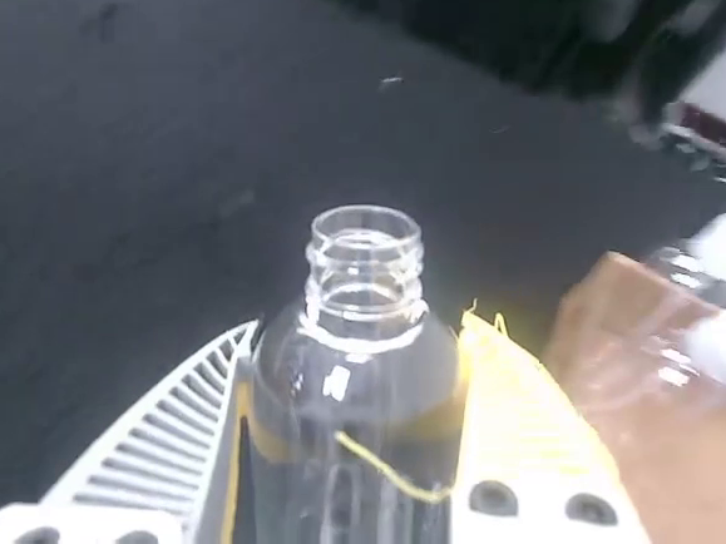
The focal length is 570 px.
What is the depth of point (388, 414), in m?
0.10
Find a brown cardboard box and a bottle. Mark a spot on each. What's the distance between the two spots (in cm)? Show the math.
Brown cardboard box: at (682, 444), depth ≈ 29.8 cm
Bottle: at (356, 387), depth ≈ 10.3 cm
Difference across the image ≈ 19.3 cm
Depth difference = 29.8 − 10.3 = 19.5 cm
Total distance = √(difference across the image² + depth difference²) = √(19.3² + 19.5²) = 27.4 cm
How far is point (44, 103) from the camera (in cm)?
35.0
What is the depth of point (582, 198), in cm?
38.8
